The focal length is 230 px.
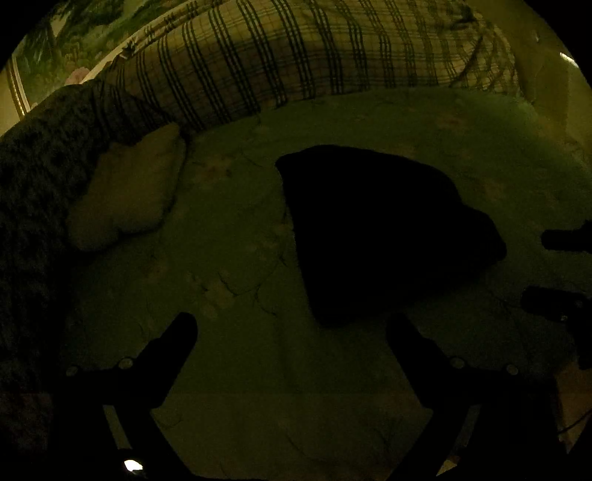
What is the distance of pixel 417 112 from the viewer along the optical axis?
1.423ft

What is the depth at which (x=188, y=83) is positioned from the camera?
1.395ft

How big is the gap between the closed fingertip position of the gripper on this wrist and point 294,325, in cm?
10.6

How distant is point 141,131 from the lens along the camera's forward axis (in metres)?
0.509

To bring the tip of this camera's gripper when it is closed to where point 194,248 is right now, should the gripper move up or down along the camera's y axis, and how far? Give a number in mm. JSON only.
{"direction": "up", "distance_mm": 35}

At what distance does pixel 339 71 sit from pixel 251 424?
698 millimetres

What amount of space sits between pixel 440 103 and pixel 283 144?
1.512 ft

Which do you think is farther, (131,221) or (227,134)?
(227,134)

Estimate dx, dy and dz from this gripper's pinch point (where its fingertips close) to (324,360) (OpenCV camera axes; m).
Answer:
(0.032, 0.070, 0.065)

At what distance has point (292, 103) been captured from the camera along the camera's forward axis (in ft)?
1.682

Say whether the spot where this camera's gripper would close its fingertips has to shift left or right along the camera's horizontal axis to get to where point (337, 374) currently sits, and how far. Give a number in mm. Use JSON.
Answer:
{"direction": "right", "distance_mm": 43}

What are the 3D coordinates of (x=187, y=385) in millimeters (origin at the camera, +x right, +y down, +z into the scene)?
(-116, 152, 202)

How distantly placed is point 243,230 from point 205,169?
22.9 cm

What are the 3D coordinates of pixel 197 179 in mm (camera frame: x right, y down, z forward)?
(-205, -152, 456)

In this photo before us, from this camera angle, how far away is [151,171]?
0.418m

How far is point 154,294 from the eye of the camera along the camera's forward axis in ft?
0.960

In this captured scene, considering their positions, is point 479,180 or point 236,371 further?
point 479,180

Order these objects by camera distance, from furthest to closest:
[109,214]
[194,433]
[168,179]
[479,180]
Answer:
1. [168,179]
2. [109,214]
3. [479,180]
4. [194,433]

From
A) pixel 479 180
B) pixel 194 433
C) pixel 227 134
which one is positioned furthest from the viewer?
pixel 227 134

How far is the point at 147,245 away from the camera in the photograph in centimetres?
36.9

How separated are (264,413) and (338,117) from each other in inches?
22.42

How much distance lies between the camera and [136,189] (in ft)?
1.287

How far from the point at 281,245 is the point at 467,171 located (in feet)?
1.175

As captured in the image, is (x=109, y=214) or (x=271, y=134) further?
(x=271, y=134)

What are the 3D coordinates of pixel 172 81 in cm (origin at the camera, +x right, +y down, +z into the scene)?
(-30.5, -43.0, 41.2)

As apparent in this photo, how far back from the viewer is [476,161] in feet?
1.016

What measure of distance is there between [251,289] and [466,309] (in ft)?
0.825
